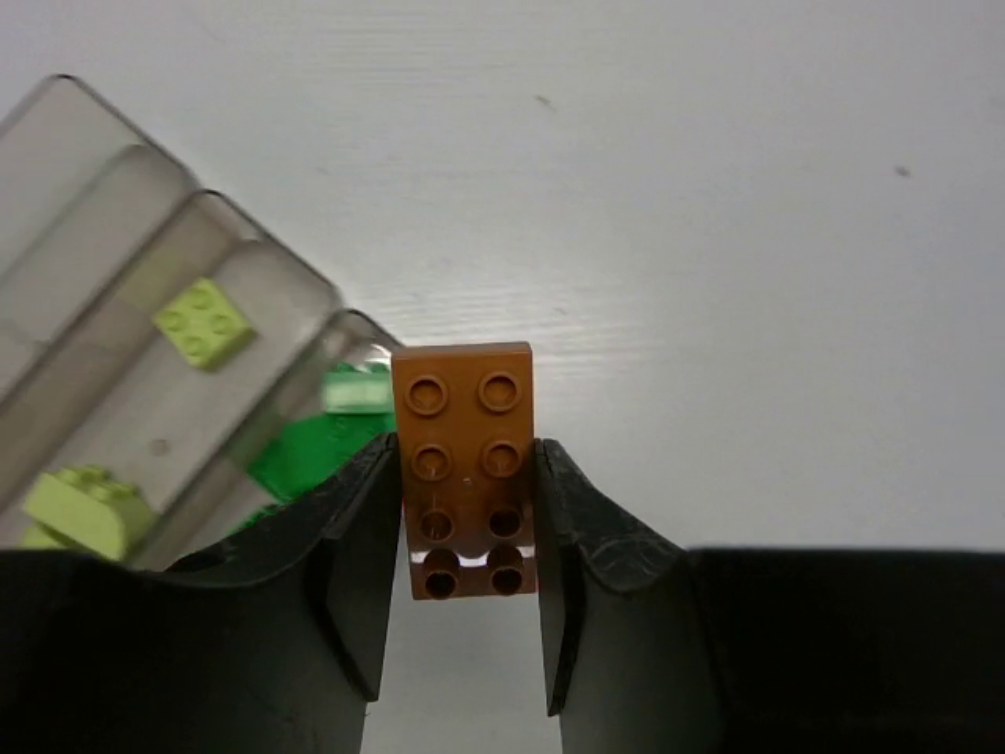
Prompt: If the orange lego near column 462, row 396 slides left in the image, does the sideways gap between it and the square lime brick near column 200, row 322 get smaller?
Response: yes

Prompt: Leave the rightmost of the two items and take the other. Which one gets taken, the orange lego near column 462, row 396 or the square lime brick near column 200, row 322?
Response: the square lime brick

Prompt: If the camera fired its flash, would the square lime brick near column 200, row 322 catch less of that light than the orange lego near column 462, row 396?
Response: yes

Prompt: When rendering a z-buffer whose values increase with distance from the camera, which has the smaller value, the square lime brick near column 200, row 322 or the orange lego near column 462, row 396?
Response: the orange lego

